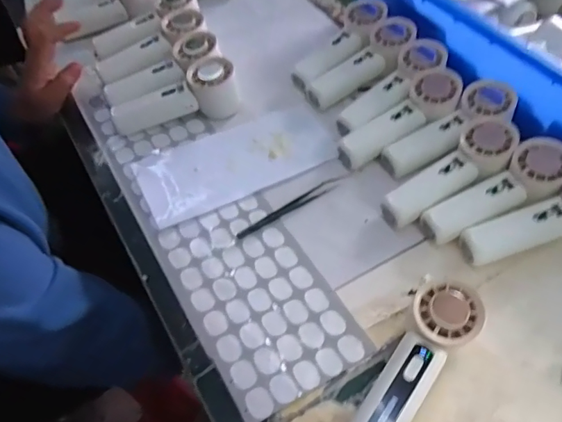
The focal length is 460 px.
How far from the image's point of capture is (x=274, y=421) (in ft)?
1.217

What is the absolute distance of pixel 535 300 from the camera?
411 millimetres

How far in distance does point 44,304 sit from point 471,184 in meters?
0.436

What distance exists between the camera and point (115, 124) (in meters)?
0.627

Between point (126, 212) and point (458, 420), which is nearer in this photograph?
point (458, 420)

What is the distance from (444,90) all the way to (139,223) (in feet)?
1.254

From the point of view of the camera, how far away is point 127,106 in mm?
628

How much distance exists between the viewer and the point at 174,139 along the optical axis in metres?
0.620

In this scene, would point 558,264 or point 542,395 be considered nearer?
point 542,395

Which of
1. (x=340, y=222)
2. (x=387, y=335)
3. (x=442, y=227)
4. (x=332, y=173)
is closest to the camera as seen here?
(x=387, y=335)

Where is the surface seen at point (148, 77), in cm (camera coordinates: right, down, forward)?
(-17.6, -17.7, 66.1)

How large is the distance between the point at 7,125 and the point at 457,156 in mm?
577

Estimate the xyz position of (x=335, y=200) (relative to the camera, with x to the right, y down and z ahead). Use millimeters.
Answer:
(61, -10, 516)

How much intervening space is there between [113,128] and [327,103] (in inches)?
11.00

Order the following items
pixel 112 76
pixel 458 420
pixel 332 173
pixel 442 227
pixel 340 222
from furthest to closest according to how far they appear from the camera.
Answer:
1. pixel 112 76
2. pixel 332 173
3. pixel 340 222
4. pixel 442 227
5. pixel 458 420

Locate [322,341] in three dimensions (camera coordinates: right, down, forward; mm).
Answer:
(38, 119, 410)

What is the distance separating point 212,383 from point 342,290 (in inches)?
5.82

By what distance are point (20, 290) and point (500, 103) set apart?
0.529 metres

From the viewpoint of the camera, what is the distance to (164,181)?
1.820ft

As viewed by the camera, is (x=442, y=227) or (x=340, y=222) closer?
(x=442, y=227)

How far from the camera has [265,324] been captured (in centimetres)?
42.5

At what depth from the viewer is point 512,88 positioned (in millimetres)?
538

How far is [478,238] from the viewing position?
432 millimetres
